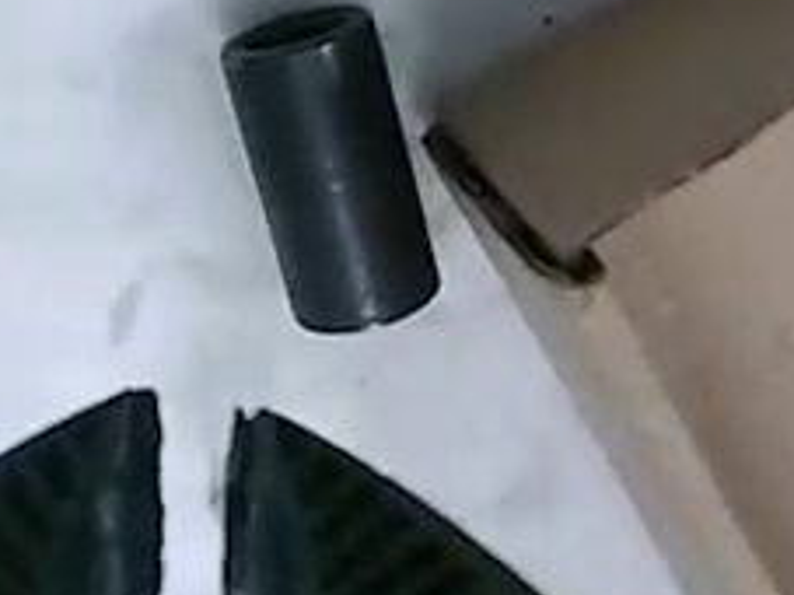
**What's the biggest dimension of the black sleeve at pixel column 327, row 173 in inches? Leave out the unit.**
1.4

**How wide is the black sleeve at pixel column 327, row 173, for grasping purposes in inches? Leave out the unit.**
0.7

